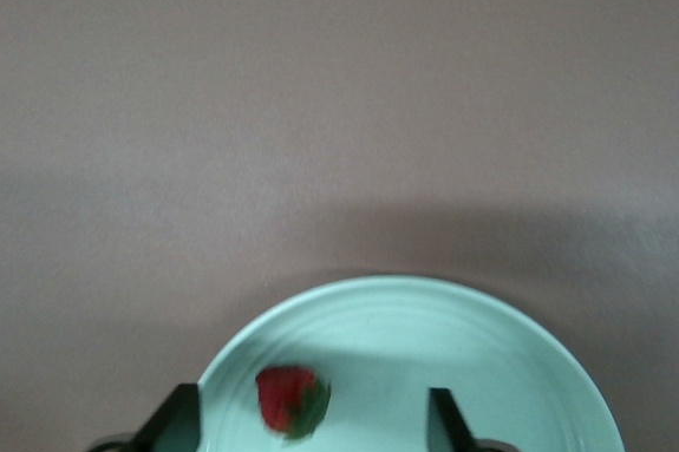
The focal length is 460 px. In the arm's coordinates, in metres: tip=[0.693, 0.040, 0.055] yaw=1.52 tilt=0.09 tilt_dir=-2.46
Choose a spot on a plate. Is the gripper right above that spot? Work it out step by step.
Plate: at (493, 347)
Going straight down, the gripper lands at: (325, 382)
Gap right in the image ≈ 0.075 m
Gap up in the image ≈ 0.014 m
Image right, in the arm's axes = (cos(yaw), sin(yaw)) = (cos(1.52), sin(1.52)) = (0.051, 0.999)
Image up, in the arm's axes = (-sin(yaw), cos(yaw)) = (-0.999, 0.051)
Move = gap right × image right + gap up × image up = 0.075 × (0.051, 0.999) + 0.014 × (-0.999, 0.051) = (-0.010, 0.076) m
New position = tip + move = (0.693, 0.040) + (-0.010, 0.076) = (0.683, 0.116) m
Distance to move = √((-0.010)² + 0.076²) = 0.077 m
Lined up (within 0.02 m)? 0.077 ≥ 0.02, so no
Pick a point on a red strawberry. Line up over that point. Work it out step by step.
Red strawberry: at (292, 401)
Going straight down, the gripper lands at: (325, 382)
Gap right in the image ≈ -0.015 m
Gap up in the image ≈ -0.006 m
Image right, in the arm's axes = (cos(yaw), sin(yaw)) = (cos(1.52), sin(1.52)) = (0.051, 0.999)
Image up, in the arm's axes = (-sin(yaw), cos(yaw)) = (-0.999, 0.051)
Move = gap right × image right + gap up × image up = -0.015 × (0.051, 0.999) + (-0.006) × (-0.999, 0.051) = (0.005, -0.015) m
New position = tip + move = (0.693, 0.040) + (0.005, -0.015) = (0.698, 0.025) m
Distance to move = √(0.005² + (-0.015)²) = 0.016 m
Lined up already (within 0.02 m)? 0.016 < 0.02, so yes
